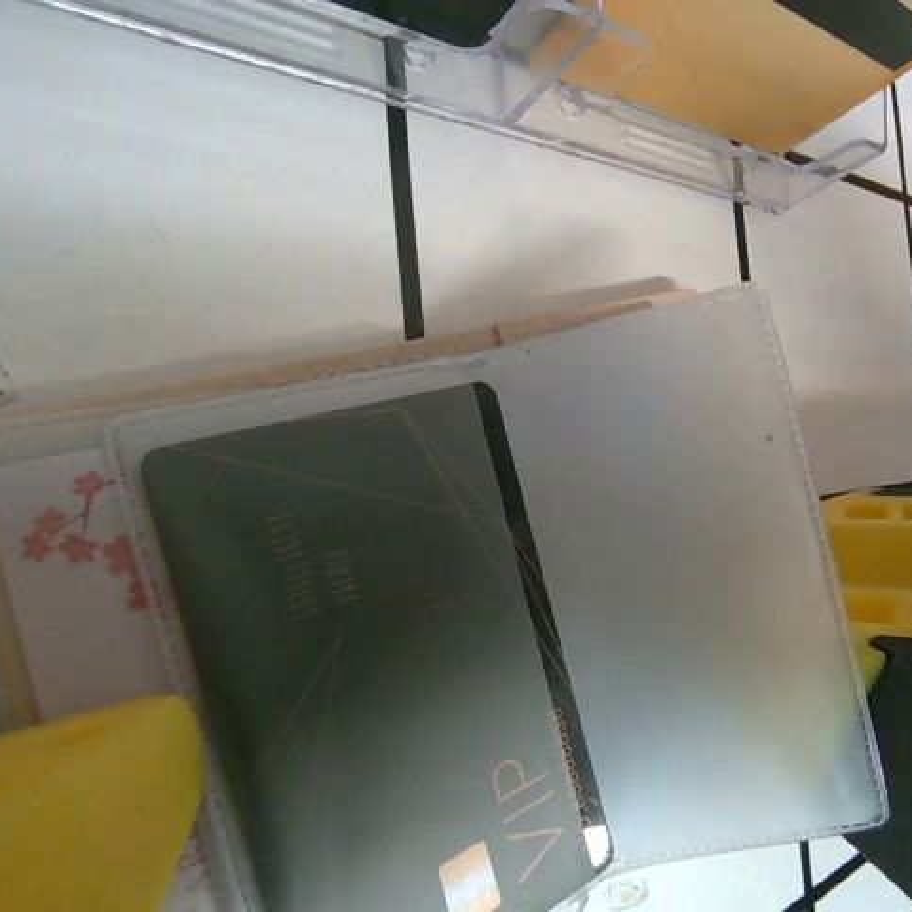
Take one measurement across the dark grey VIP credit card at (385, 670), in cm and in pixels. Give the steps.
Physical size ≈ 5.3 cm
Edge pixels: (209, 715), (554, 628)
Size in pixels = √((554 - 209)² + (715 - 628)²) = 356 px
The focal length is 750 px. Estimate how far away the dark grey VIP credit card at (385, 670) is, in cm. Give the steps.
Distance = focal length · physical size / size in pixels = 750 · 5.3 / 356 = 11.2 cm
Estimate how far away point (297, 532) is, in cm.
10.3
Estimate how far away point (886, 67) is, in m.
0.174
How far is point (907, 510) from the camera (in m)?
0.178
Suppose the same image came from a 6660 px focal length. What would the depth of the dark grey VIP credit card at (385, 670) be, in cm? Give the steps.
Distance = focal length · physical size / size in pixels = 6660 · 5.3 / 356 = 99.2 cm
